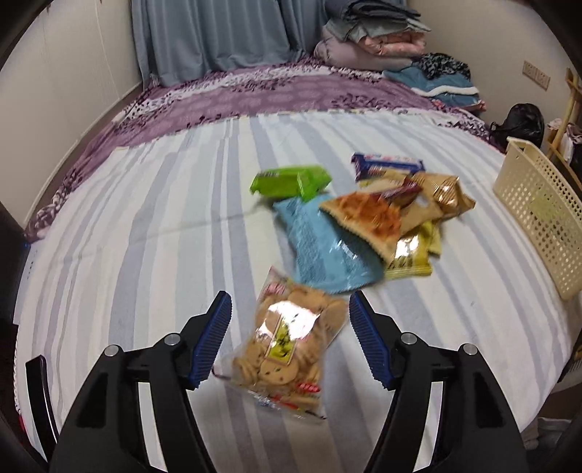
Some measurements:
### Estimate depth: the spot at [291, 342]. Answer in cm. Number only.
11.8

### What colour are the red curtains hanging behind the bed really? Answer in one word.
Grey

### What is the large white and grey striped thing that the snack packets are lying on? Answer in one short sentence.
It is a striped sheet spread over a bed.

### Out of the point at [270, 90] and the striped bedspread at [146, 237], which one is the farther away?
point at [270, 90]

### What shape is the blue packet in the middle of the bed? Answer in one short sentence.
It is roughly rectangular.

